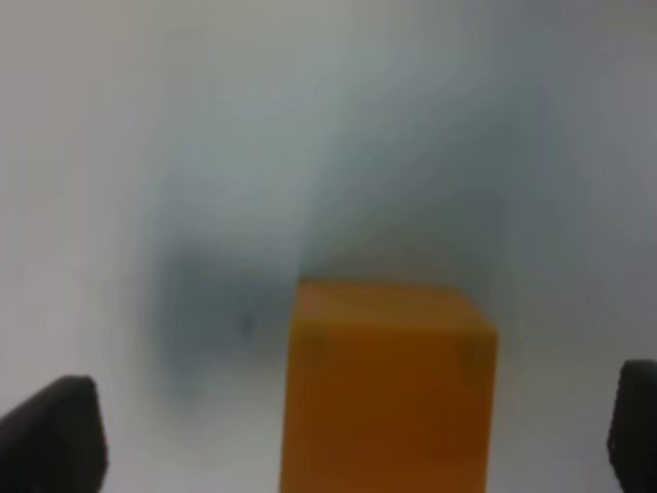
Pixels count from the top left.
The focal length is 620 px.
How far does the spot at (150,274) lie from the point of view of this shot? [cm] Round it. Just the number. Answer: 16
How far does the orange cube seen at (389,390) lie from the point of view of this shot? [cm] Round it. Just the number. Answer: 11
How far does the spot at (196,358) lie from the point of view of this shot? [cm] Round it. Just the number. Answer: 16
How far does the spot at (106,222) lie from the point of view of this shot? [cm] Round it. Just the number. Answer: 15
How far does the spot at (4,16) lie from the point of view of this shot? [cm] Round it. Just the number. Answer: 15
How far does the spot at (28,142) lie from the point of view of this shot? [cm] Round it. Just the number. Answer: 15
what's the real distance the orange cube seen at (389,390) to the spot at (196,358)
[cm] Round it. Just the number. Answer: 6
